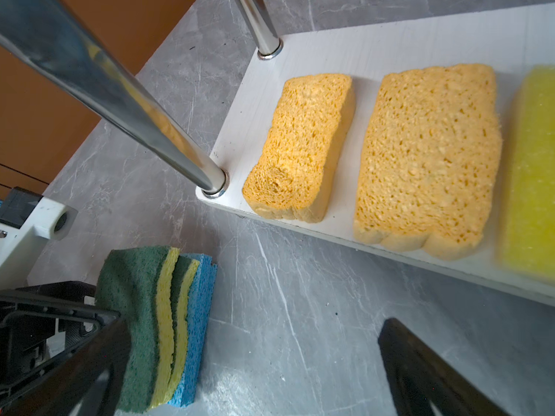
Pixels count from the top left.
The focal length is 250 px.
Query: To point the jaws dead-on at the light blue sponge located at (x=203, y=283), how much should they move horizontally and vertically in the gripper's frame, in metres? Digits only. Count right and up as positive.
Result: -0.052, -0.104
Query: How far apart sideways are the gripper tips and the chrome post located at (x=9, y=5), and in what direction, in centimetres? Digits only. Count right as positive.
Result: -9.9
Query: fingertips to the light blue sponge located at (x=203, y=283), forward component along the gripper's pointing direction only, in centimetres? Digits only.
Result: 12.3
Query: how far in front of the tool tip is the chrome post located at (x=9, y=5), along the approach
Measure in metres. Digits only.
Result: 0.061
